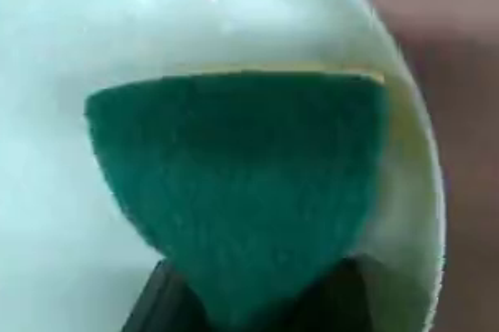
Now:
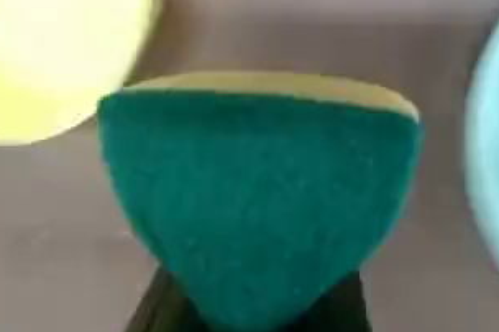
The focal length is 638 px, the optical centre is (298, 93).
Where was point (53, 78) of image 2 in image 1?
out of view
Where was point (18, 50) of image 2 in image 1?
out of view
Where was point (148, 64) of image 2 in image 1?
out of view
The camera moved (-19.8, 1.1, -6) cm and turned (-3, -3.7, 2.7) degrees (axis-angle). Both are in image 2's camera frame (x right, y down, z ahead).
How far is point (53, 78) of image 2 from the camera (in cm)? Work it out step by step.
Same point in image 1: out of view, so can't triangulate
Depth by eye ≈ 26.6 cm
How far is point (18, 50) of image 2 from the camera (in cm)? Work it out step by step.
Same point in image 1: out of view, so can't triangulate
Depth by eye ≈ 26.8 cm
